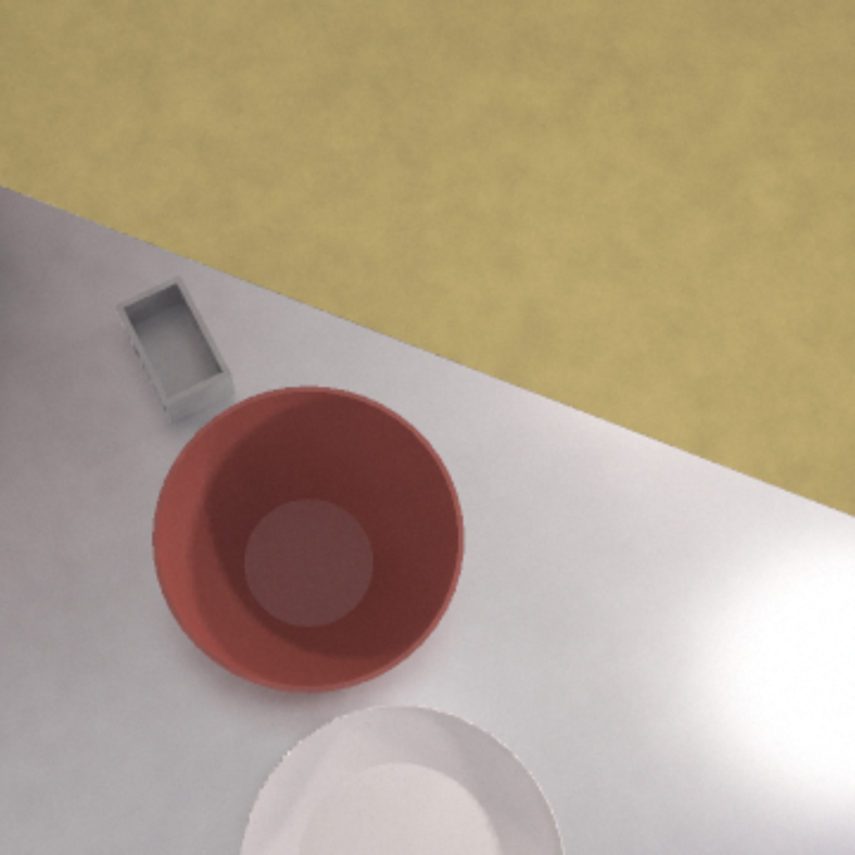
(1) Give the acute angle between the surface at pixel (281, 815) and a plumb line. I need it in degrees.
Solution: ~63 deg
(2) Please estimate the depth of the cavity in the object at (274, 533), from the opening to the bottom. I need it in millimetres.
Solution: ~125mm
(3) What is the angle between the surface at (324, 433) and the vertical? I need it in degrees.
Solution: ~27 deg
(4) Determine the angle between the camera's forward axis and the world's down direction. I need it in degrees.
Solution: ~17 deg
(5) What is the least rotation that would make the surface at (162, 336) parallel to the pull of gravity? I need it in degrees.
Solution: ~90 deg
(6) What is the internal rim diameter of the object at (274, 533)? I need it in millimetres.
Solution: ~248mm
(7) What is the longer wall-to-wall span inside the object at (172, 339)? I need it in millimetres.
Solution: ~99mm
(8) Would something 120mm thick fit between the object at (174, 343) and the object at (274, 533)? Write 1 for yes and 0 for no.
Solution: 0
